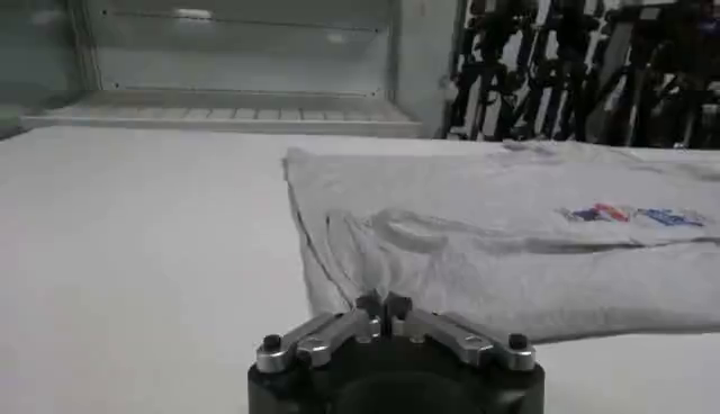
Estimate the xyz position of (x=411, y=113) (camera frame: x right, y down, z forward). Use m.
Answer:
(0.144, -0.283, 1.065)

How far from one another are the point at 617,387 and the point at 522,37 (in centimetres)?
98.0

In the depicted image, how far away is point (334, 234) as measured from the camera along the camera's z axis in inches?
11.91

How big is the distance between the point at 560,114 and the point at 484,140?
1.477 feet

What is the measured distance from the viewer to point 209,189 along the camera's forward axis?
0.376 m

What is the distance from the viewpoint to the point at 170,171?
409 millimetres

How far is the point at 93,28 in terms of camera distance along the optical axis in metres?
1.064

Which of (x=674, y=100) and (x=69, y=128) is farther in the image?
(x=674, y=100)

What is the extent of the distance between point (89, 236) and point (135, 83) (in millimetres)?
1081

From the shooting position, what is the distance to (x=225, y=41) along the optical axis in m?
1.140

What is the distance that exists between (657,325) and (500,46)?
1.014 meters

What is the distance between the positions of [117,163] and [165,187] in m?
0.096

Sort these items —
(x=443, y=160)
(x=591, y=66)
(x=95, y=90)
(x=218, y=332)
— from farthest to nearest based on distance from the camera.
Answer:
(x=591, y=66) → (x=95, y=90) → (x=443, y=160) → (x=218, y=332)

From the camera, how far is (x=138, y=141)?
497mm

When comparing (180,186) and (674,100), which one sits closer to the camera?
(180,186)

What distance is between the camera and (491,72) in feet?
3.540

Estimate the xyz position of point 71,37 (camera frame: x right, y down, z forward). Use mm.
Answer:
(-817, -491, 1039)

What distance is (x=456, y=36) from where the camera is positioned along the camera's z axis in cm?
80.1

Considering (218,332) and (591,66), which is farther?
(591,66)

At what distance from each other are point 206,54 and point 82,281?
1.098m

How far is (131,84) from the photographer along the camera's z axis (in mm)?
1144

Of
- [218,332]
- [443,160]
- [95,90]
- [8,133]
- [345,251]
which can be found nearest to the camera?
[218,332]

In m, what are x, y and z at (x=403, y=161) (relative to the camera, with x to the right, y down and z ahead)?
(0.055, -0.066, 0.489)
